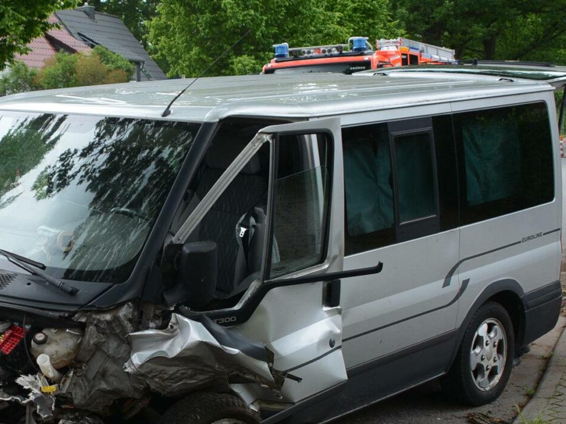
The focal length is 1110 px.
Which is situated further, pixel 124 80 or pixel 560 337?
pixel 124 80

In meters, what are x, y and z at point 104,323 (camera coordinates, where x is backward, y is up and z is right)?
(-5.20, -0.53, -0.84)

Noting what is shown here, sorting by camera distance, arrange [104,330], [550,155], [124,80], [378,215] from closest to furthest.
[104,330] < [378,215] < [550,155] < [124,80]

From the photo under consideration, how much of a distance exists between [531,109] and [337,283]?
2.64m

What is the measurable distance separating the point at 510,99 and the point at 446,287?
152 centimetres

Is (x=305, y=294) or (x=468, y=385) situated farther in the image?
(x=468, y=385)

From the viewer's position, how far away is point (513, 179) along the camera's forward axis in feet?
25.8

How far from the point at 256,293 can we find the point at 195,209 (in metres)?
0.53

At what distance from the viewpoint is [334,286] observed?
6161 mm

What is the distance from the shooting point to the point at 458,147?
23.8 ft

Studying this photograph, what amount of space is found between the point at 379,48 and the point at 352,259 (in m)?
10.6

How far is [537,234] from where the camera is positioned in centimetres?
817

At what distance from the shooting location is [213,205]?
5663 mm

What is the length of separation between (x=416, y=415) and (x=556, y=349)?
7.10 feet

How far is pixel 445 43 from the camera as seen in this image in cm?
5239

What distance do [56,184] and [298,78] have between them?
260 centimetres

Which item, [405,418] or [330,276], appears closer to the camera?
[330,276]

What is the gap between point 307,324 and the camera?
6054 mm

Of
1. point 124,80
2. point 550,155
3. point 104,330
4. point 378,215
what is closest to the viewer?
point 104,330

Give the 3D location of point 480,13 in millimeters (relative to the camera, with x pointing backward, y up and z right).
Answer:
(-50594, 8618, 8449)

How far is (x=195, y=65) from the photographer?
3547cm

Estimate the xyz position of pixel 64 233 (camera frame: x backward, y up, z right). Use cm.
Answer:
(-566, -11, -113)

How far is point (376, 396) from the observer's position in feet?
22.2
